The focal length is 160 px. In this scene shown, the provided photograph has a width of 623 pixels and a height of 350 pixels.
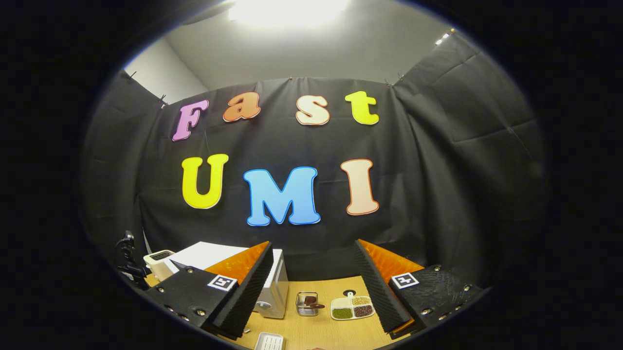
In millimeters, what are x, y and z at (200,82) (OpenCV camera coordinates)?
(-1579, -1532, 1351)

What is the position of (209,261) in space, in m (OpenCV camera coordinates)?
(-0.362, 0.332, 0.379)

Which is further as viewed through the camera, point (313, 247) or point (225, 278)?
point (313, 247)

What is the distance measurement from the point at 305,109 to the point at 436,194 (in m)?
0.823

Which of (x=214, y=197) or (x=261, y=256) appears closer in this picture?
(x=261, y=256)

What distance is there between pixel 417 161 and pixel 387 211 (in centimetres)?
33.8

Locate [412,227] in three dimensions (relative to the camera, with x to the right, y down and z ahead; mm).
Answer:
(515, 288, 650)

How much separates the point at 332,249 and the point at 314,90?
990 millimetres

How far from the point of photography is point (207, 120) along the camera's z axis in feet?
2.275

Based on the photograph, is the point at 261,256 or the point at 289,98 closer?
the point at 261,256

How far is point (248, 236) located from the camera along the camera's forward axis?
25.65 inches

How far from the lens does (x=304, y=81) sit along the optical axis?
2.620ft

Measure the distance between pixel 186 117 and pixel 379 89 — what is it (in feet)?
4.159

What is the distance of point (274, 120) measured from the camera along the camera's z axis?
74.0 cm

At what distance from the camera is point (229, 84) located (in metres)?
1.613

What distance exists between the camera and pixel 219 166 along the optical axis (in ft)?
2.189

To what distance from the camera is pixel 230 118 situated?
70.7 cm

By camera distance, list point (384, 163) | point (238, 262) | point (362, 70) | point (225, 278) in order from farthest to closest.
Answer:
point (362, 70) > point (384, 163) > point (238, 262) > point (225, 278)

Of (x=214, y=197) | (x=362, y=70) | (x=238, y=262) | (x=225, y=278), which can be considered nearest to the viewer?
(x=225, y=278)

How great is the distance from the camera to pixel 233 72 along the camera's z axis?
141.3 cm

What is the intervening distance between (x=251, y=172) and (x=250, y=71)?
1854mm

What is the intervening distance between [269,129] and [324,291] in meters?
0.915

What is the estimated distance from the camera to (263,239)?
0.658m
